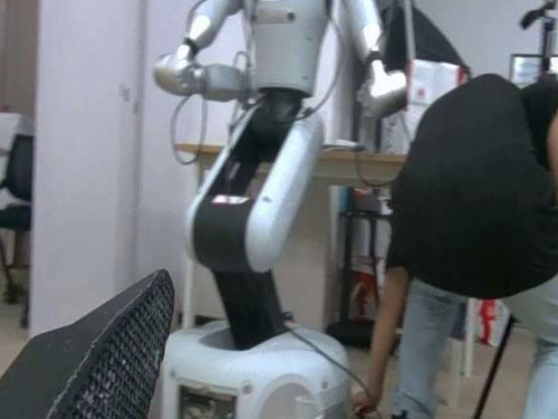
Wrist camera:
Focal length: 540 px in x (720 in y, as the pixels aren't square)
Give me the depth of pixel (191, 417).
1320 millimeters, roughly.

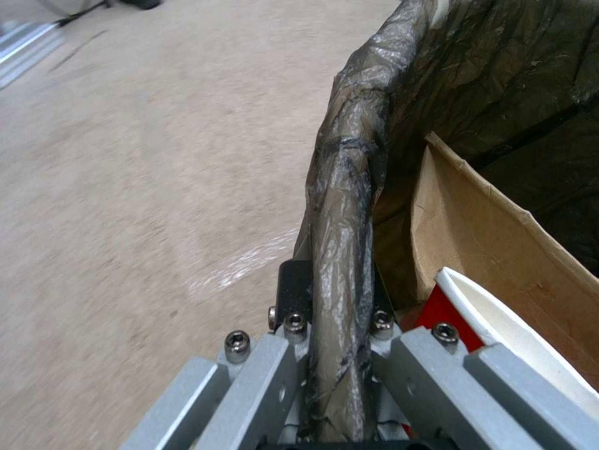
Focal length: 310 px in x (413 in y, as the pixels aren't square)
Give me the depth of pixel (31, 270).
470 millimeters, roughly.

